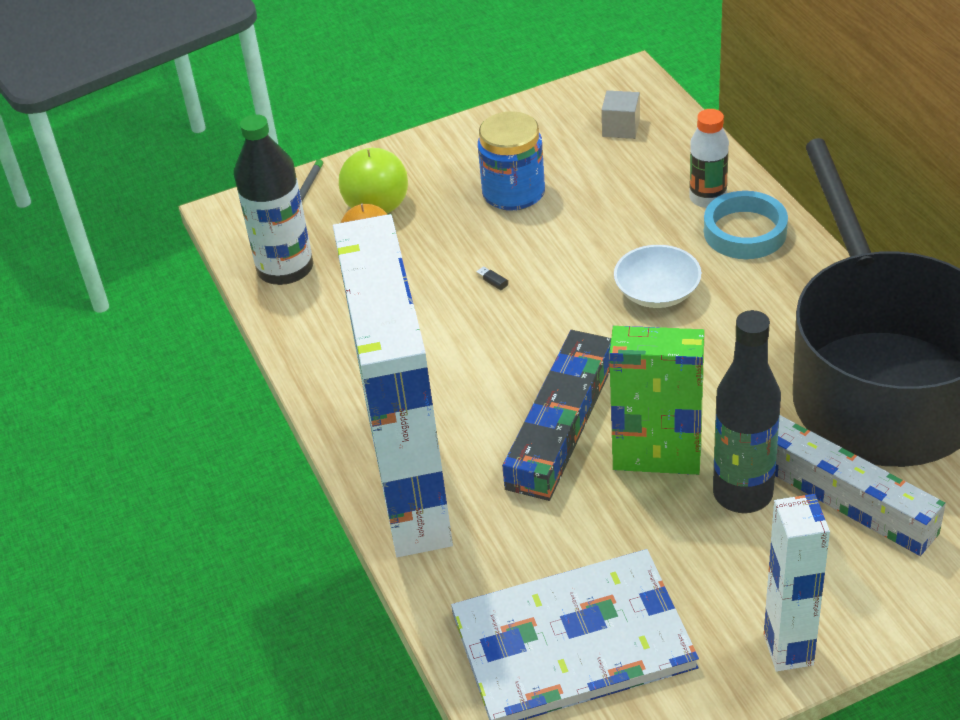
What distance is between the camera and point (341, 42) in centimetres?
339.6

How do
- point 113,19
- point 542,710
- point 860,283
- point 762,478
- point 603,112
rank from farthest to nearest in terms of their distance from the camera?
point 113,19 → point 603,112 → point 860,283 → point 762,478 → point 542,710

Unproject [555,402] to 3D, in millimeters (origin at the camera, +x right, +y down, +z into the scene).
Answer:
(78, 44, 1633)

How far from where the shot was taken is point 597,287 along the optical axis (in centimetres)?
181.2

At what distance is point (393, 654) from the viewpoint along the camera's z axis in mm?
2254

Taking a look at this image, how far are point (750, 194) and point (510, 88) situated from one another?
1.42m

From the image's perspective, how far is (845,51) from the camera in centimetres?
191.9

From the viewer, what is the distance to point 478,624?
57.85 inches

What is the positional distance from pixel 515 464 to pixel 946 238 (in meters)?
0.64

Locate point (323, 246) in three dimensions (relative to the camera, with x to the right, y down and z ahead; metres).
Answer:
(-0.188, -0.136, 1.902)

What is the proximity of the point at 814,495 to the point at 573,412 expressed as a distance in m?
0.36

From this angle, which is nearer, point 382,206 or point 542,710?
point 542,710

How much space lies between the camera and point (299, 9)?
11.498 feet

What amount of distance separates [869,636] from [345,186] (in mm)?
825

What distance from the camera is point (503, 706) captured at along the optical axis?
1.40 meters

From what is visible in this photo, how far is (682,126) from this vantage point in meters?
2.02

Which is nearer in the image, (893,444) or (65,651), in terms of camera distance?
(893,444)
